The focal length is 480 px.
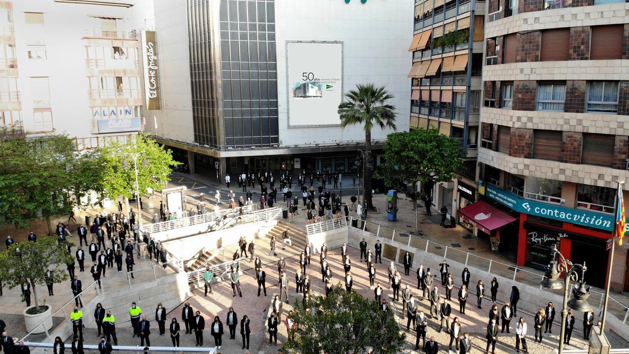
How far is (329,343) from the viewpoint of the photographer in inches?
485

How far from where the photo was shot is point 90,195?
3616 cm

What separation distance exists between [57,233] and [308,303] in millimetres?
21086

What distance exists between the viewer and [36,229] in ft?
113

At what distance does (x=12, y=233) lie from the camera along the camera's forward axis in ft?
108

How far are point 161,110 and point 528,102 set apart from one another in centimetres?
4967

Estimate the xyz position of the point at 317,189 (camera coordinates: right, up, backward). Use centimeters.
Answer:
(34, -124, -4700)

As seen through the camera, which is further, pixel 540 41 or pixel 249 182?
pixel 249 182

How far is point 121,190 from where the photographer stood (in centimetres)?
3362

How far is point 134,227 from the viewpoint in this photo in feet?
99.9

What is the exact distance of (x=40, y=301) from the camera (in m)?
22.1

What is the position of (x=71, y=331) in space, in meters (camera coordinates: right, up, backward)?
(-10.34, -6.54, -20.22)

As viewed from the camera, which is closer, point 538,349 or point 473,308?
point 538,349

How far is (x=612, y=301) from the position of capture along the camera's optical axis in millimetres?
21703

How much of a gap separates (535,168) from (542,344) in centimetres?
995

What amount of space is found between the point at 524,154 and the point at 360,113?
13156 mm

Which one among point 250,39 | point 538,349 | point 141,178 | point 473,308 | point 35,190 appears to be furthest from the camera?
point 250,39

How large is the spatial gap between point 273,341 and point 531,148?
17.3 meters

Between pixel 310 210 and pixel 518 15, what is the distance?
18.0m

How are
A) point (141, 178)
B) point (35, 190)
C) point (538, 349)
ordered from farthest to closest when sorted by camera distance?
point (141, 178), point (35, 190), point (538, 349)

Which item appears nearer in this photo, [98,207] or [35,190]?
[35,190]

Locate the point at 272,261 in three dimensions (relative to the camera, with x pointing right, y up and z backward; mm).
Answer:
(-2609, -5284, -29812)

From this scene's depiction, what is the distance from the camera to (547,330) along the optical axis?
21.2m
